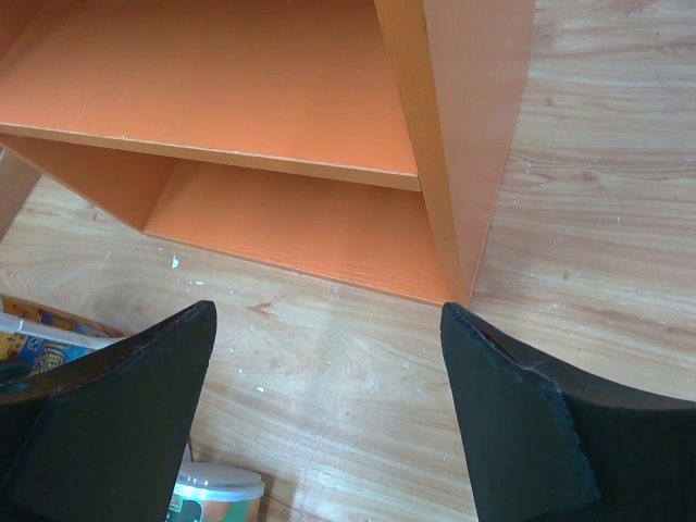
1. What's the straight-line gap from fingertip to the translucent white lid at (x=201, y=481)?
(a) 19.6 cm
(b) 30.9 cm
(c) 12.4 cm
(a)
